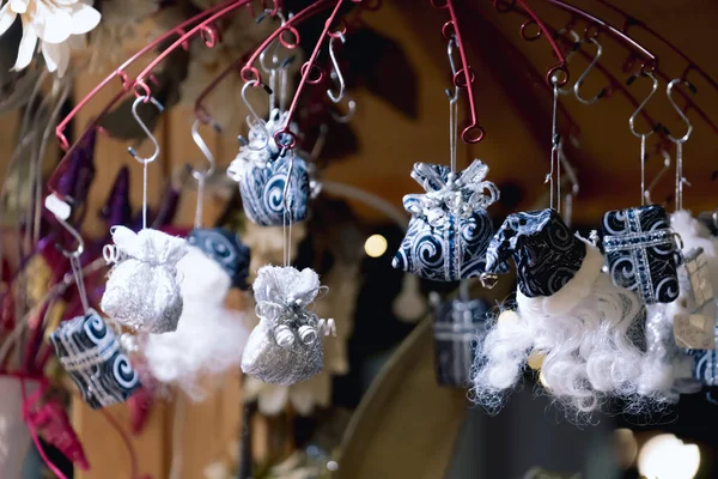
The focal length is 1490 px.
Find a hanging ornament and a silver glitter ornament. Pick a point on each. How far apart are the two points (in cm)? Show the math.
Hanging ornament: at (561, 320), depth ≈ 68.1 cm
Silver glitter ornament: at (281, 321), depth ≈ 67.5 cm
Offset across the image ≈ 12.8 cm
Depth offset = 68.1 - 67.5 = 0.6 cm
Total distance = √(offset across the image² + depth offset²) = √(12.8² + 0.6²) = 12.8 cm
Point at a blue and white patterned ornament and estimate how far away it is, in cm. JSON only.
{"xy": [448, 223], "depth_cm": 67.6}
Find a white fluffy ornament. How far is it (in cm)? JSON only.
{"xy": [199, 329], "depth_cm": 80.8}
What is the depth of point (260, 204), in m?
0.731
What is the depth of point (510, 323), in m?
0.693
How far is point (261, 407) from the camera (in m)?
0.970
